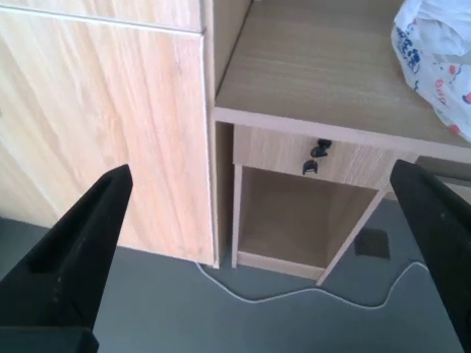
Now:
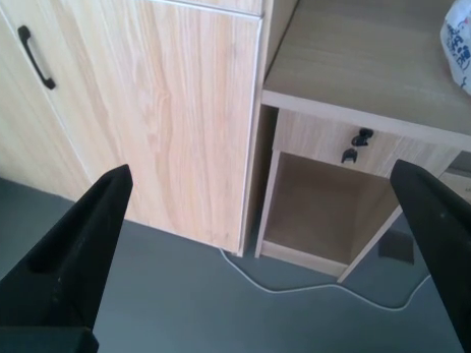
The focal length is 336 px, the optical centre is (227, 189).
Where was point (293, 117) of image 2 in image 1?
[250, 132]
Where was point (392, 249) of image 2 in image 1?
[367, 246]
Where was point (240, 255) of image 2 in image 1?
[217, 267]
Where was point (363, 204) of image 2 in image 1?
[335, 206]
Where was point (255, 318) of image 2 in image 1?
[236, 331]
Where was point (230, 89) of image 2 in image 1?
[181, 107]
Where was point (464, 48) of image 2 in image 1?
[413, 51]
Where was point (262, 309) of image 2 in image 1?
[243, 320]
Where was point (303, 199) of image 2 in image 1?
[276, 205]
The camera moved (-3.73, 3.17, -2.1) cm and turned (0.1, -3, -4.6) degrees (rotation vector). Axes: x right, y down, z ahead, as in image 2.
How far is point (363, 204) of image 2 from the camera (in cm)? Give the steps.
In image 1: (335, 206)
Lens distortion: small
Corrected for the turn = (335, 206) rotated by (-0.1, 3, 4.6) degrees = (353, 216)
Parallax in y = 216 − 204 = 12 px
Pixels from centre = 216 − 189 = 27 px
Depth = (focal length × move down − pixels from centre × move ahead) ÷ parallax = (336 × 3.17 − 27 × (-2.1)) ÷ 12 = (1065.12 − (-56.7)) ÷ 12 = 1121.82 ÷ 12 = 93.5 cm
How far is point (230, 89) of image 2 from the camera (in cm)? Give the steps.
In image 1: (181, 107)
Lens distortion: small
Corrected for the turn = (181, 107) rotated by (-0.1, 3, 4.6) degrees = (205, 105)
Parallax in x = 205 − 230 = -25 px
Pixels from centre = 205 − 227 = -22 px
Depth = (focal length × move right − pixels from centre × move ahead) ÷ parallax = (336 × (-3.73) − (-22) × (-2.1)) ÷ (-25) = (-1253.28 − 46.2) ÷ (-25) = -1299.48 ÷ (-25) = 52.0 cm
